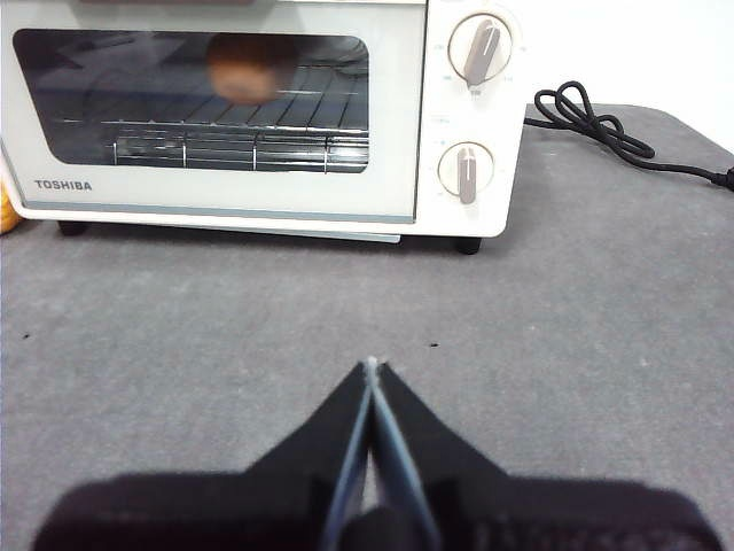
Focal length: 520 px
Ranking the surface at 498,32 and the surface at 120,289 by distance from the camera, which comes out farther?
the surface at 120,289

Let me know the depth of the surface at 276,25. [cm]
30.1 centimeters

For the surface at 18,280 and the surface at 249,29, which is farther from the camera?
the surface at 18,280

